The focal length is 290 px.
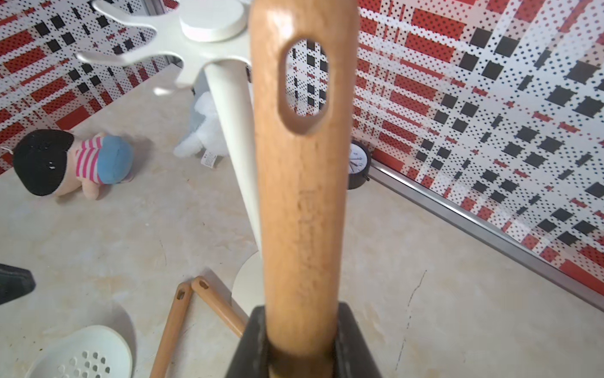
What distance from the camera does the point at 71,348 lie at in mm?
401

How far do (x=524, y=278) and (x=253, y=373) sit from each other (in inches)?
21.67

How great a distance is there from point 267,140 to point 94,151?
1.883 feet

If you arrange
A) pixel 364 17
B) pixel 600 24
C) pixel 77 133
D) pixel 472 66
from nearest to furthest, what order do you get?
1. pixel 600 24
2. pixel 472 66
3. pixel 364 17
4. pixel 77 133

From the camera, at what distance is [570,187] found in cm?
42.0

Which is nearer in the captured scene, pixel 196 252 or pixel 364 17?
pixel 364 17

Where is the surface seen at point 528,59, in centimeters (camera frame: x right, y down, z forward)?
(27.2, -14.5, 33.9)

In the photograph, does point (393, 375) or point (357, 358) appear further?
point (393, 375)

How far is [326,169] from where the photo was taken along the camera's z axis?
0.064 meters

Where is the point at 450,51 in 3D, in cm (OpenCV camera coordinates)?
(20.4, -17.6, 38.5)

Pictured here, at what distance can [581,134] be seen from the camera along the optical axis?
0.364 meters

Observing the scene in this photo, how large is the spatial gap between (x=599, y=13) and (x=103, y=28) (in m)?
0.845

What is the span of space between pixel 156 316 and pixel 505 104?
22.71 inches

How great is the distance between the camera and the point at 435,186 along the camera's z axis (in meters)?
0.572

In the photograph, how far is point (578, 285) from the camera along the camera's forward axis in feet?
1.584

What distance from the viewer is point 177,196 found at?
21.38 inches

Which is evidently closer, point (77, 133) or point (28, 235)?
point (28, 235)

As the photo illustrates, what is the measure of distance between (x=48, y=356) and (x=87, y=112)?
1.712ft

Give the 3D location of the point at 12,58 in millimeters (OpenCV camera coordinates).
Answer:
(-557, -233, 527)

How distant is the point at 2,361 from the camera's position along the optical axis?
1.356ft

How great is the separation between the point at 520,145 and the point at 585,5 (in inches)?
7.31

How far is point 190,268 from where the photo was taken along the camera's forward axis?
477mm

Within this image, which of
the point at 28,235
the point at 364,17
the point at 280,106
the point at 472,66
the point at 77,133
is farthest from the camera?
the point at 77,133
